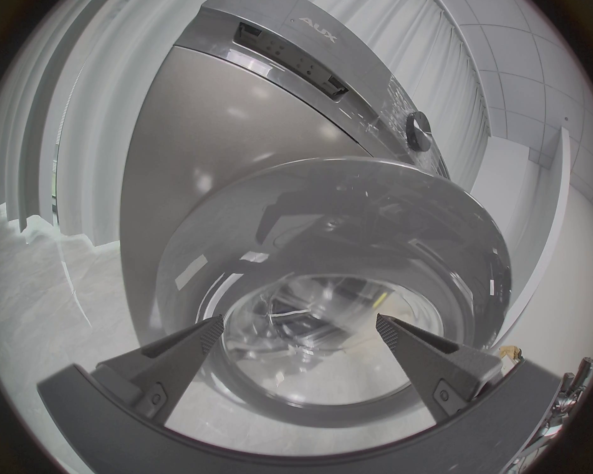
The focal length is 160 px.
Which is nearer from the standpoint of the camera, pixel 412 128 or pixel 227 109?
pixel 227 109

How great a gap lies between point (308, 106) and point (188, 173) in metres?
0.133

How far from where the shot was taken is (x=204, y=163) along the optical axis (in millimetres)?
134

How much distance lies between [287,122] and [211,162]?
82mm

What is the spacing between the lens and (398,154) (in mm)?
191

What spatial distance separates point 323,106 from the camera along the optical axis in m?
0.137

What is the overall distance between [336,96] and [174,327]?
341 millimetres

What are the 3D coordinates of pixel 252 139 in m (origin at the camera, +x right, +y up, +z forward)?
(-0.042, 0.092, 0.138)

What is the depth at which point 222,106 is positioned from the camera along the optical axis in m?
0.113

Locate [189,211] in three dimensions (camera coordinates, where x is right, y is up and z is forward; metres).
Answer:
(-0.111, 0.026, 0.151)

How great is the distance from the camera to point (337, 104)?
0.139 metres

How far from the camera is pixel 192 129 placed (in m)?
0.114

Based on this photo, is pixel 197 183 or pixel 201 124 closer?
pixel 201 124

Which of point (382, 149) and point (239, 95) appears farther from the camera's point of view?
point (382, 149)

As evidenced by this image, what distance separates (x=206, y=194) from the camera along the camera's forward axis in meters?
0.149

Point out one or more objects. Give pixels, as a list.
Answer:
- door (346, 246)

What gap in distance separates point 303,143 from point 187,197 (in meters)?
0.129

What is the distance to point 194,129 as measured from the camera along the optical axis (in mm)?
115
